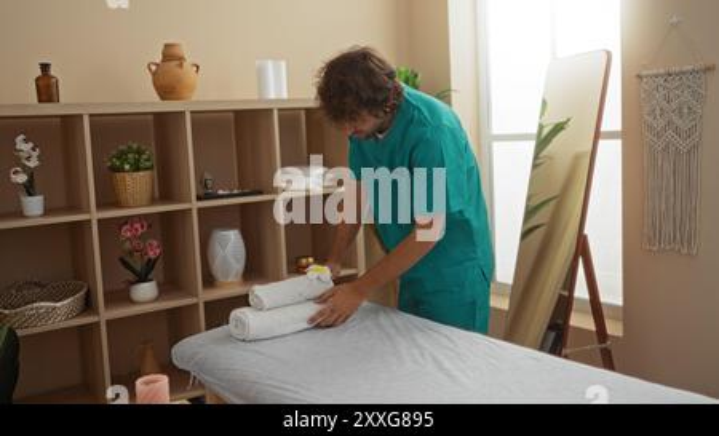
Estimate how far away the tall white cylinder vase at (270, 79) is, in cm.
287.5
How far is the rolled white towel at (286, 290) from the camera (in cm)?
195.1
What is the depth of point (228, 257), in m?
2.83
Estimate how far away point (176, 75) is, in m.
2.68
